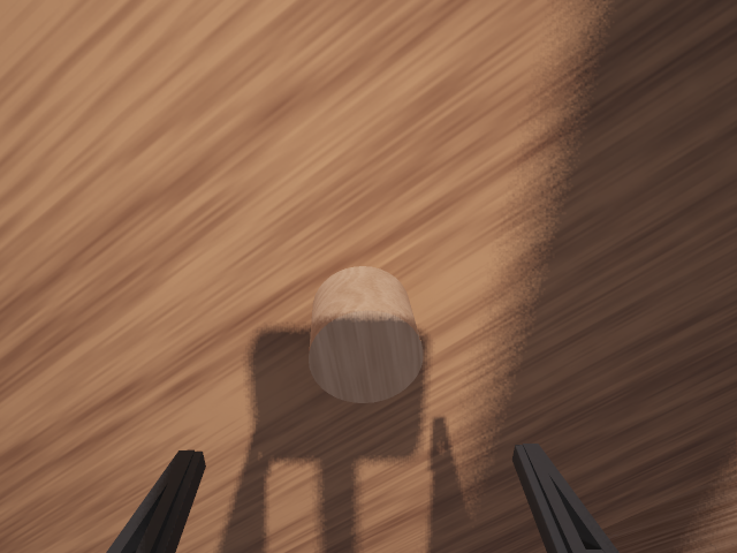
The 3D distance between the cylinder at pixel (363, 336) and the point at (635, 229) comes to 10.7cm.
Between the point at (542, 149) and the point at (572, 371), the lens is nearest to the point at (542, 149).
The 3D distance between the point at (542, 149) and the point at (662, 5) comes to 4.9cm.
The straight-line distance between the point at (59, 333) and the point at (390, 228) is 12.8cm.
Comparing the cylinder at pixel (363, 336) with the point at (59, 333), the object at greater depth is the point at (59, 333).
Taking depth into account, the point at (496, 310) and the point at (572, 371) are 4.9cm apart.
